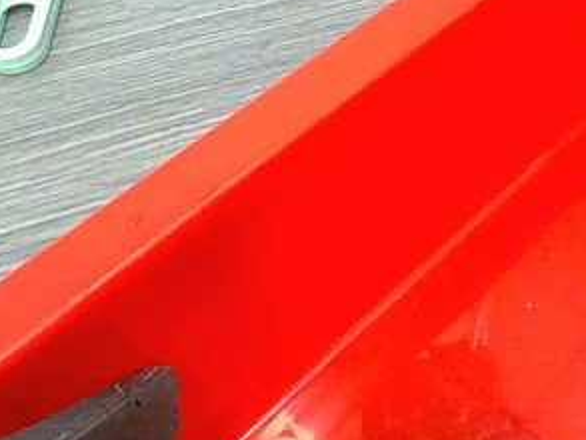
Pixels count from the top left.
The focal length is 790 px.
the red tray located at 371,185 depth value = 16.8cm
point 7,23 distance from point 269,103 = 17.3cm
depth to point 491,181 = 21.3cm
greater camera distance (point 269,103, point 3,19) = Point 3,19
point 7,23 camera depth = 28.7cm
